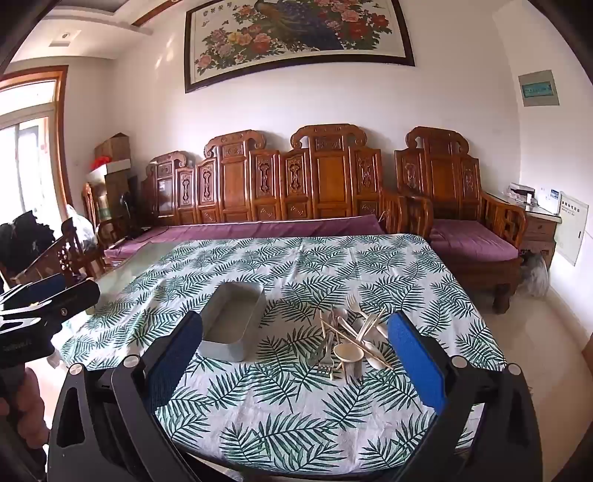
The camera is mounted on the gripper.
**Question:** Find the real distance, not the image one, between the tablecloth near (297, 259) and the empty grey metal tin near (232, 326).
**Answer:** ~0.35 meters

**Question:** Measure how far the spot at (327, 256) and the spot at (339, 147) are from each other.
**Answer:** ~0.99 meters

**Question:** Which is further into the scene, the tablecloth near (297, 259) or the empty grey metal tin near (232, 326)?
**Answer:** the tablecloth

